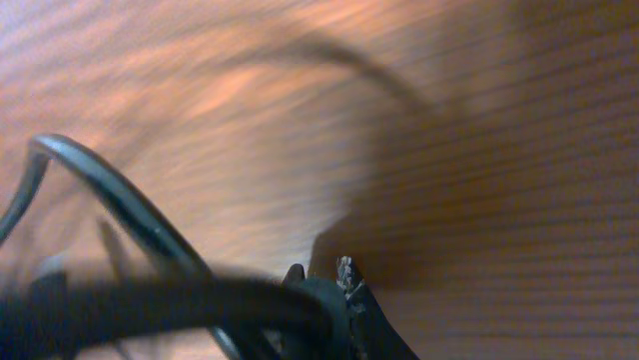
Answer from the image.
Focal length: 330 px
- Could you estimate how far pixel [324, 328] is from the camera in cm?
- Roughly 6.5 centimeters
- What is the distance between the camera and pixel [329, 303] in cm?
- Roughly 7.6 centimeters
- distance camera pixel [359, 270]
Report lengths in cm.
- Roughly 9.6 centimeters
- What is the depth value of pixel [542, 242] in cm?
- Roughly 7.8 centimeters
- How far into the scene is pixel [555, 187], counting from the camera in cm?
- Roughly 7.7 centimeters
- Not the pixel distance, the real one: how far is pixel [21, 16] from pixel [359, 270] in cm?
- Roughly 20.2 centimeters
- How far back from the lens is pixel [21, 16] in cm?
- Roughly 15.9 centimeters
